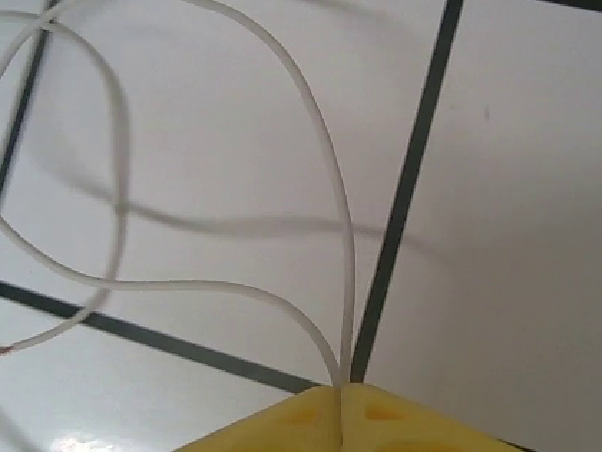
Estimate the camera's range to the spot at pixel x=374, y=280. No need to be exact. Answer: Looks like 0.13 metres.
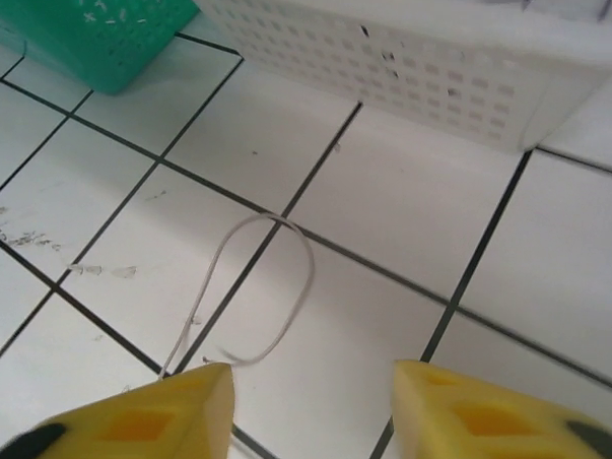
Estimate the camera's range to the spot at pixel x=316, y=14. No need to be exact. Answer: Looks like 0.17 metres.
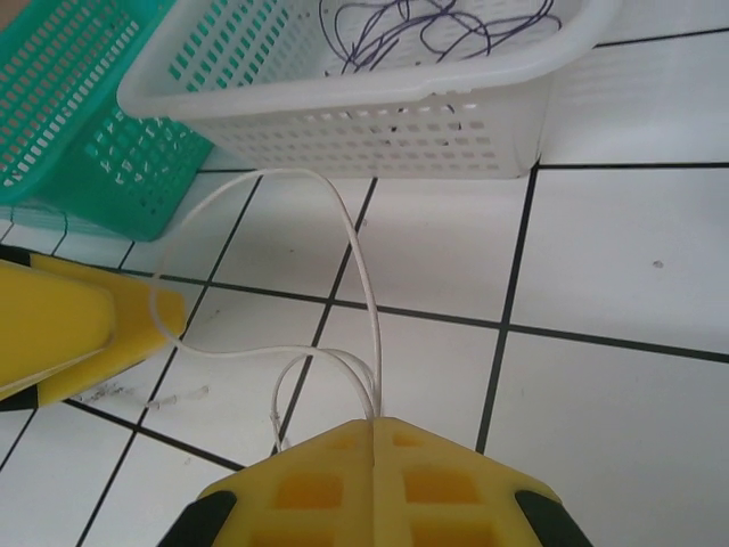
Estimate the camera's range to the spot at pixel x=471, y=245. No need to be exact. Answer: Looks like 0.25 metres.
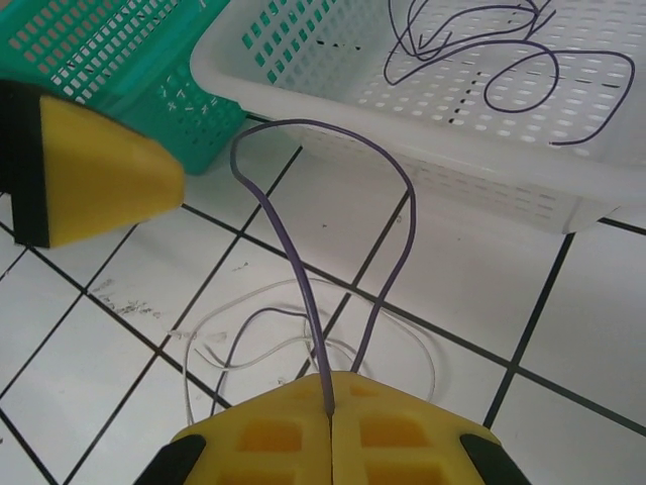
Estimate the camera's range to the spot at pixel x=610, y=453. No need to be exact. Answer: Looks like 0.18 metres.
